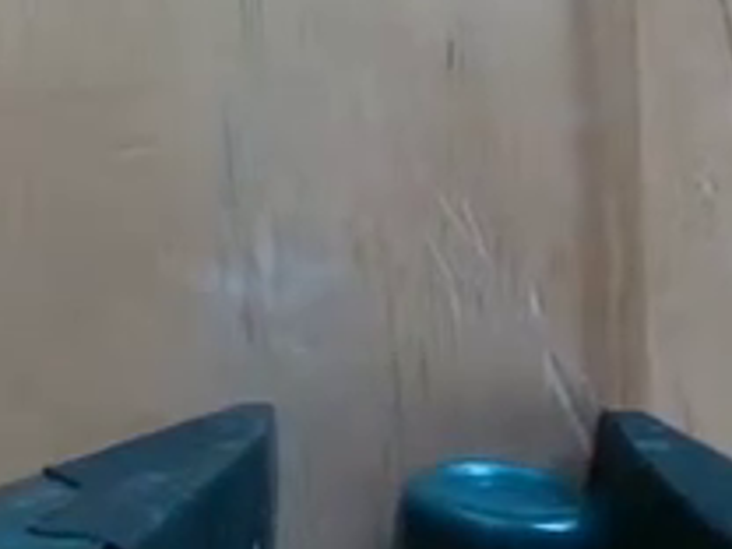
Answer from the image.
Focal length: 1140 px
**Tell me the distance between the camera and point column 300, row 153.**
Around 0.099 meters.

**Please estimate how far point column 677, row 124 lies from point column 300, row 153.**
Roughly 0.034 meters.

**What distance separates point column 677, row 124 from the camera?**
Its depth is about 0.101 meters.

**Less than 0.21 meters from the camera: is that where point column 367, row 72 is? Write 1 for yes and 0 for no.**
1

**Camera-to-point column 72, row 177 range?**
0.100 meters, roughly.

